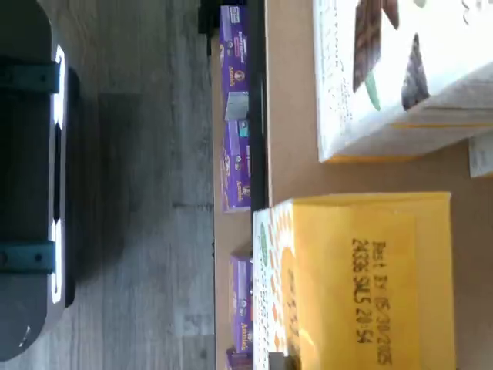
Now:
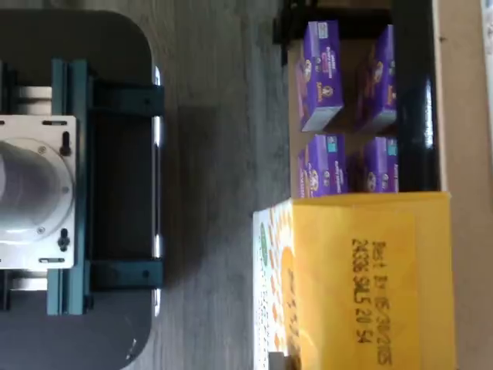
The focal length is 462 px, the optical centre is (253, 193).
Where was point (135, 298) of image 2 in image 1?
[30, 283]
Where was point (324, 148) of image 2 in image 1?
[236, 133]
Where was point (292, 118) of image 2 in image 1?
[215, 107]
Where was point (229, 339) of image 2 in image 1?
[151, 332]
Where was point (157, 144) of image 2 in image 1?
[59, 123]
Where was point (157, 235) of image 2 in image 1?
[58, 219]
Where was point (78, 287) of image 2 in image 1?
out of view
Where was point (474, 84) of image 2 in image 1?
[302, 33]
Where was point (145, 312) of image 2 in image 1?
[40, 298]
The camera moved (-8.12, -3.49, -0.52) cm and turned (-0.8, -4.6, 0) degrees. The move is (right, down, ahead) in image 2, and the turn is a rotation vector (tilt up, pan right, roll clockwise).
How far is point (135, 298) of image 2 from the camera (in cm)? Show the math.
In image 1: (30, 283)
Lens distortion: small
Without the rotation = (30, 283) rotated by (0.8, 4.6, 0) degrees = (75, 273)
Shift in x = 75 - 135 = -60 px
Pixels from centre = 75 - 253 = -178 px
Depth = (focal length × move right - pixels from centre × move ahead) / shift = (462 × (-8.12) - (-178) × (-0.52)) / (-60) = (-3751.44 - 92.56) / (-60) = -3844 / (-60) = 64.1 cm
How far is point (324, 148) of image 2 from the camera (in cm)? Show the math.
In image 1: (236, 133)
Lens distortion: small
Without the rotation = (236, 133) rotated by (0.8, 4.6, 0) degrees = (273, 126)
Shift in x = 273 - 324 = -51 px
Pixels from centre = 273 - 253 = 20 px
Depth = (focal length × move right - pixels from centre × move ahead) / shift = (462 × (-8.12) - 20 × (-0.52)) / (-51) = (-3751.44 - (-10.4)) / (-51) = -3741.04 / (-51) = 73.4 cm
